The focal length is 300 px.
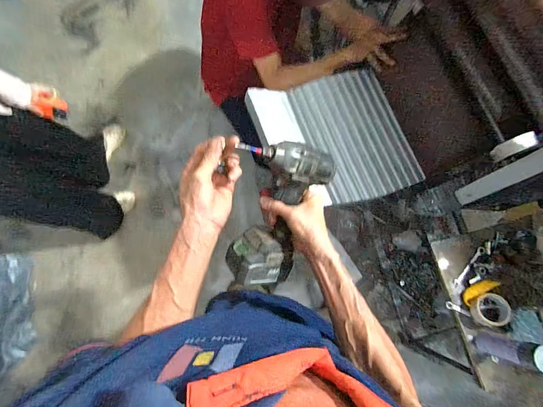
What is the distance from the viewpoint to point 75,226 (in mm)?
1520

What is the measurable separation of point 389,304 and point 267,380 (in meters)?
1.341

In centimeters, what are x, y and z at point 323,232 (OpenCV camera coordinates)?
(8.4, 4.8, 48.2)

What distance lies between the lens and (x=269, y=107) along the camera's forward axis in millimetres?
782

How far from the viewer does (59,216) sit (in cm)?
143.0

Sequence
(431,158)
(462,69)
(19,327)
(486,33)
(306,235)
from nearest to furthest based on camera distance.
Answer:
(306,235) < (486,33) < (462,69) < (431,158) < (19,327)

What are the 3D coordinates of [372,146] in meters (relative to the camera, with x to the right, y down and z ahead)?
(0.294, -0.165, 0.860)

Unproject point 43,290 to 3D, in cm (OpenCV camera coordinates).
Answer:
(-116.0, 44.3, 153.2)

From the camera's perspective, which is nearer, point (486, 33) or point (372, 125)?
point (486, 33)

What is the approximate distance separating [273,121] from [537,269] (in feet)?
2.883

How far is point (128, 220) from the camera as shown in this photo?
1.624 metres

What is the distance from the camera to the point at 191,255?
0.419m

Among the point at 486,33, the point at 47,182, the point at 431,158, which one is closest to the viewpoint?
the point at 486,33

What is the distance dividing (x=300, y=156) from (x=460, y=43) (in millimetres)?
563

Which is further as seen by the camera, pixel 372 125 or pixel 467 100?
pixel 372 125

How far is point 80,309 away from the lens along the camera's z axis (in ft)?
5.165

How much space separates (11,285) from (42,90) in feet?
3.572

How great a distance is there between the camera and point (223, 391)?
0.687ft

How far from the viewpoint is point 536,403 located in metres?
1.325

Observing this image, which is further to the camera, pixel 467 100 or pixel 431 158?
pixel 431 158

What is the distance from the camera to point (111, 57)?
1.842 metres

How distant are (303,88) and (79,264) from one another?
1458mm

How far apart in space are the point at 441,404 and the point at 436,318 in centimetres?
45.3
